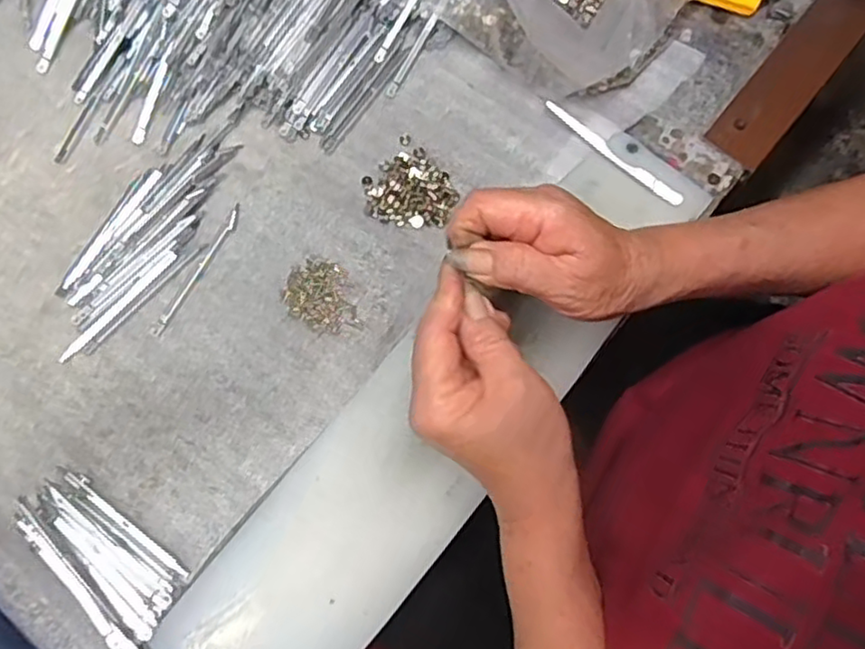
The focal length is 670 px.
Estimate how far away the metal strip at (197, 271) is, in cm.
41.3
